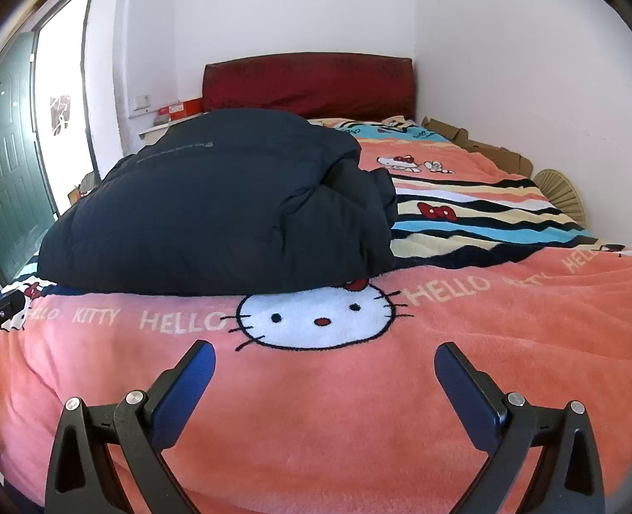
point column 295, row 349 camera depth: 19.9 cm.
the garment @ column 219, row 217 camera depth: 22.4 cm.
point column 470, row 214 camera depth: 45.7 cm.
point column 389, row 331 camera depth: 20.6 cm.
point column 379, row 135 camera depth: 113.7 cm.
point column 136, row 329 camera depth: 21.9 cm.
